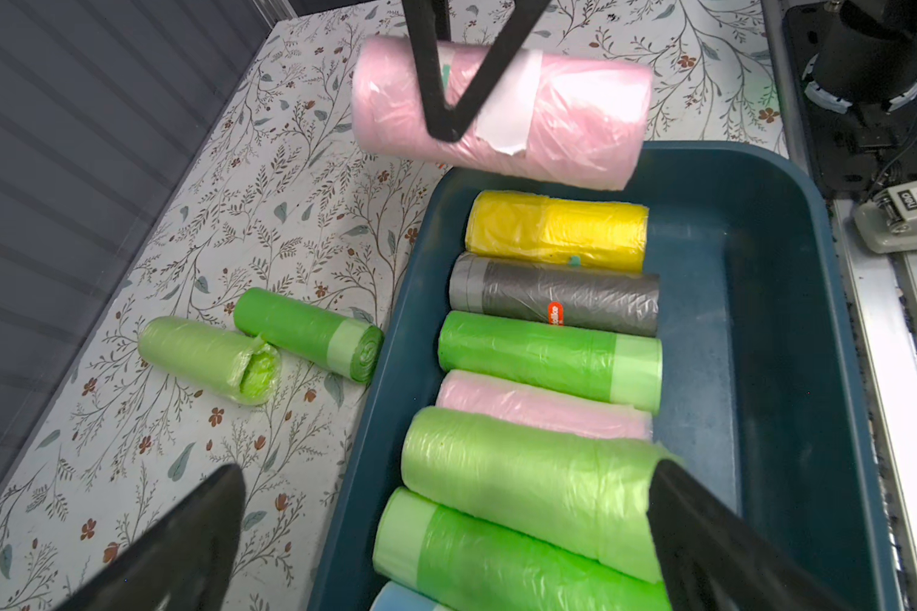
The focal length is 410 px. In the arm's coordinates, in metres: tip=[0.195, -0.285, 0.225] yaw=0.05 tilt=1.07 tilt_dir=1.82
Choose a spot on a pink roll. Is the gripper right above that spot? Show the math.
Pink roll: pixel (522, 405)
Where the gripper would land: (530, 506)
Gap right in the picture ≈ -0.004 m
Gap up in the picture ≈ 0.052 m
Picture right, in the arm's axes = (cos(yaw), sin(yaw)) = (cos(0.05), sin(0.05)) = (0.999, 0.050)
Picture up, in the arm's axes = (-sin(yaw), cos(yaw)) = (-0.050, 0.999)
Move = gap right × picture right + gap up × picture up = -0.004 × (0.999, 0.050) + 0.052 × (-0.050, 0.999) = (-0.007, 0.052) m
New position = tip + move = (0.195, -0.285) + (-0.007, 0.052) = (0.188, -0.233) m
Distance to move = √((-0.007)² + 0.052²) = 0.052 m
Lined up (within 0.02 m)? 0.052 ≥ 0.02, so no
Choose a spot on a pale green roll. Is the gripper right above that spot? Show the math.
Pale green roll: pixel (227, 361)
Where the gripper would land: (530, 506)
Gap right in the picture ≈ -0.248 m
Gap up in the picture ≈ 0.104 m
Picture right, in the arm's axes = (cos(yaw), sin(yaw)) = (cos(0.05), sin(0.05)) = (0.999, 0.050)
Picture up, in the arm's axes = (-sin(yaw), cos(yaw)) = (-0.050, 0.999)
Move = gap right × picture right + gap up × picture up = -0.248 × (0.999, 0.050) + 0.104 × (-0.050, 0.999) = (-0.253, 0.091) m
New position = tip + move = (0.195, -0.285) + (-0.253, 0.091) = (-0.058, -0.194) m
Distance to move = √((-0.253)² + 0.091²) = 0.269 m
Lined up (within 0.02 m)? 0.269 ≥ 0.02, so no
